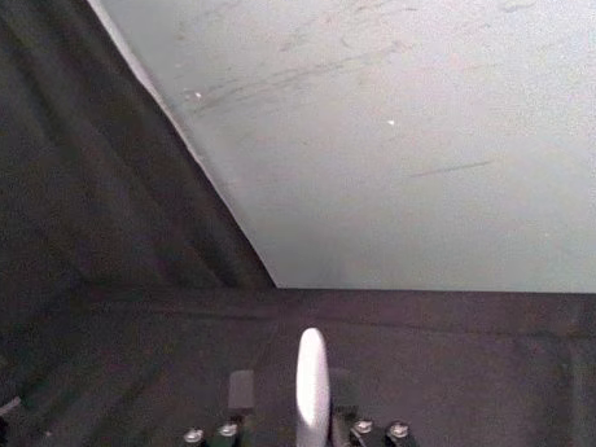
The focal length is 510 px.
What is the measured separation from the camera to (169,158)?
93.7 cm

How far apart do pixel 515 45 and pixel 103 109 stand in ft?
2.189

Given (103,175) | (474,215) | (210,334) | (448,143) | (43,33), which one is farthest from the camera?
(103,175)

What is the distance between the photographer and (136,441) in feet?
1.557

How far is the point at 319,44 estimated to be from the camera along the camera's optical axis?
70.3 cm

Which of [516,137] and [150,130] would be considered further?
[150,130]

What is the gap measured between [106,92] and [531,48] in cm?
67.2

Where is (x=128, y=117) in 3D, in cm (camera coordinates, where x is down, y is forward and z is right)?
(-19.4, 90.0, -30.8)

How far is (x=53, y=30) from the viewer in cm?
82.3

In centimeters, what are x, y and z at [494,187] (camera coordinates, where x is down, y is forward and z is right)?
(-5.0, 71.7, 26.6)

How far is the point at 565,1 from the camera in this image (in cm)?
53.8

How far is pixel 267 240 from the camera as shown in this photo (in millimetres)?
1037

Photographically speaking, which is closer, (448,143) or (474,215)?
(448,143)

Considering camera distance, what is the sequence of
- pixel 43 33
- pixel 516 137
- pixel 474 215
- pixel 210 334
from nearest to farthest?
1. pixel 210 334
2. pixel 516 137
3. pixel 474 215
4. pixel 43 33

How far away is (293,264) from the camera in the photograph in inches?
41.02

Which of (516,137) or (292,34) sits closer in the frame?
(516,137)

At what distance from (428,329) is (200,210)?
647mm

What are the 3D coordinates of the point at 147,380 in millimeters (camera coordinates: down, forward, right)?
(169, 546, -163)

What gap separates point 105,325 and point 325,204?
0.410m

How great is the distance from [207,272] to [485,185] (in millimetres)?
564

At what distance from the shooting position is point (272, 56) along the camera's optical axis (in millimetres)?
752

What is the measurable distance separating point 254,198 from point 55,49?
44.3cm

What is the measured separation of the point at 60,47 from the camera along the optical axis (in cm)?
83.4
